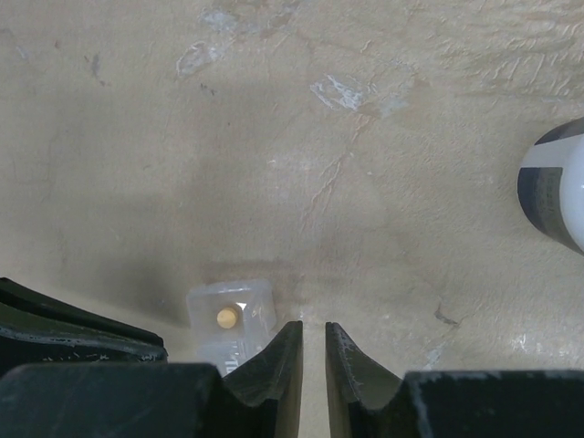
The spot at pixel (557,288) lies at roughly 6.4 in from the camera.
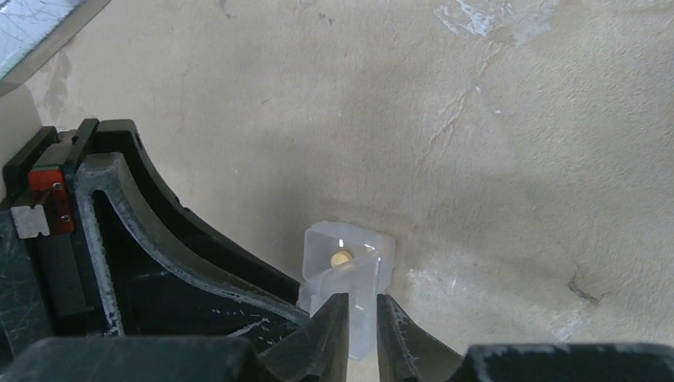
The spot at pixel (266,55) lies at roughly 8.7 in from the camera.
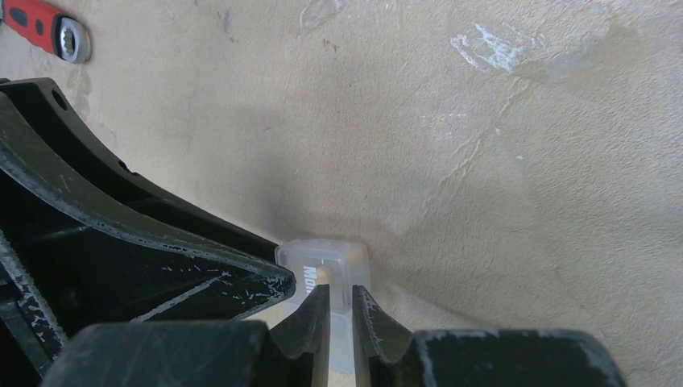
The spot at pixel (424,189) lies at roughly 5.7 in from the camera.
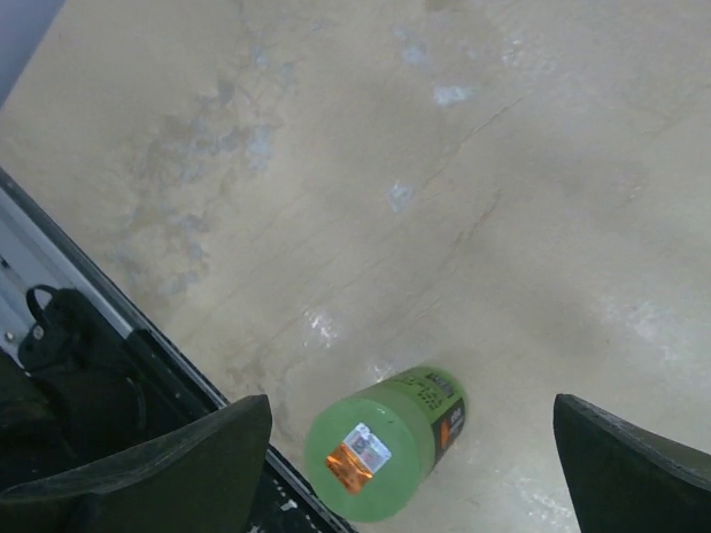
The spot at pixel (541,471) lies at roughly 10.6 in from the camera.
